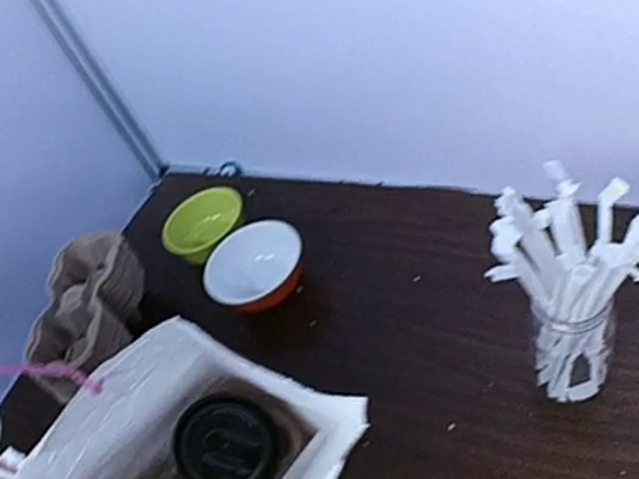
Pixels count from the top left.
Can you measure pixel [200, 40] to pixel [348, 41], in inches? 8.5 inches
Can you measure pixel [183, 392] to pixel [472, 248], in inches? 16.1 inches
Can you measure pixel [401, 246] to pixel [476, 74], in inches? 8.3 inches
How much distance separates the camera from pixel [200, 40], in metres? 0.714 metres
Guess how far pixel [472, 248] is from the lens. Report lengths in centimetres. 62.1 centimetres
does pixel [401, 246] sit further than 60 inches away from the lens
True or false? false
